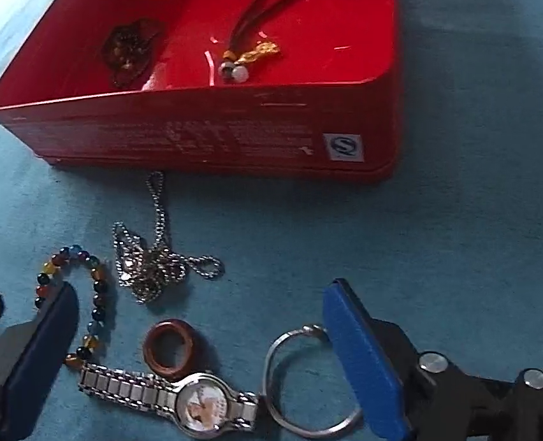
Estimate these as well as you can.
Of the spot at 11,124 and the spot at 455,224, which has the smaller depth? -> The spot at 455,224 is closest.
is there a wristwatch here -> yep
If I'm looking through this camera, how far away is the spot at 258,143 in centimeters? Round it. -> About 17 centimeters.
Depth estimate for the red box at 201,136, please. Answer in centimeters. Round it. -> Looks like 17 centimeters.
Distance of the blue cloth at 519,129 from the lens in centimeters? Round it. -> The blue cloth at 519,129 sits about 17 centimeters away.
